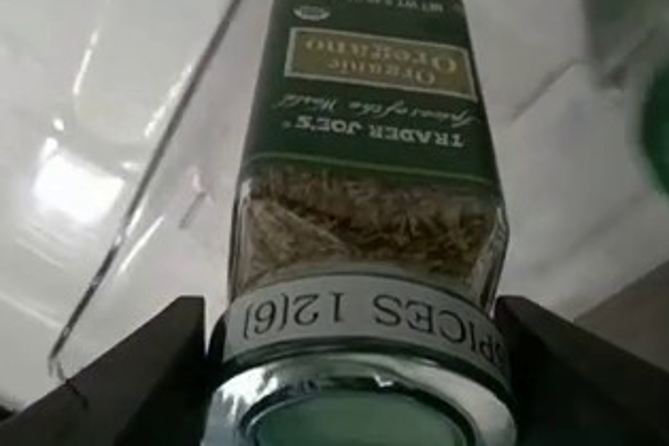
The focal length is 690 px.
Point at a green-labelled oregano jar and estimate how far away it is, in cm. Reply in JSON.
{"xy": [362, 156], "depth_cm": 10.2}
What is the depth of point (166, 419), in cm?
7.9
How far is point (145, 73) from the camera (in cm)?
26.4
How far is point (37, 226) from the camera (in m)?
0.34
